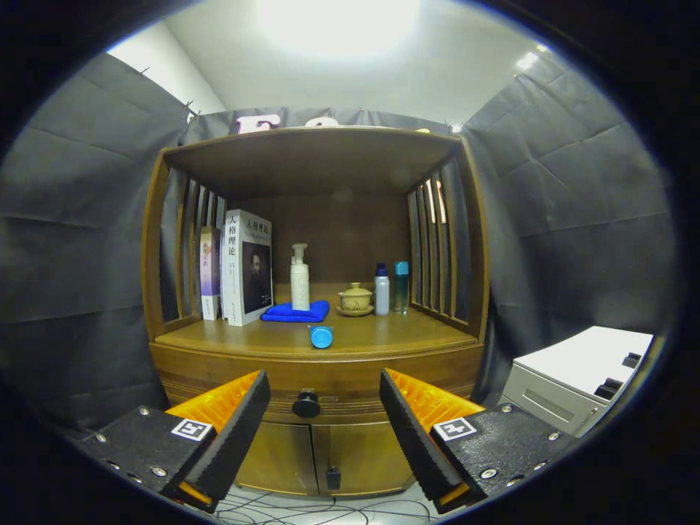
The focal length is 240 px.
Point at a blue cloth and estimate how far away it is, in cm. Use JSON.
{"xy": [280, 314], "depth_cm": 50.4}
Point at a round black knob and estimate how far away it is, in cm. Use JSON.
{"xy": [306, 409], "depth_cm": 25.6}
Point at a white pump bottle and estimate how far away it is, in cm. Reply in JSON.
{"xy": [300, 268], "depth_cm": 55.3}
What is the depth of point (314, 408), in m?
0.256
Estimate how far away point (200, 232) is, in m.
0.485
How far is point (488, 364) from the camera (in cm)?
90.6
